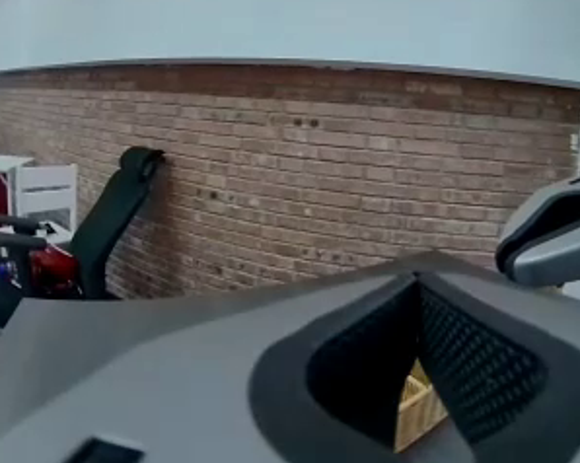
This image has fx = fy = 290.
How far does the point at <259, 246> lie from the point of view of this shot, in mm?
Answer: about 1372 mm
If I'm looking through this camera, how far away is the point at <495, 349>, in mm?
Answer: about 70 mm
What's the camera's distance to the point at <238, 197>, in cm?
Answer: about 135.9 cm
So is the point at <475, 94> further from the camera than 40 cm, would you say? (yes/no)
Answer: yes
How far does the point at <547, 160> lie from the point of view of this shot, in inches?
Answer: about 30.3 in
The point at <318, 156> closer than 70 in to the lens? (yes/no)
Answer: yes
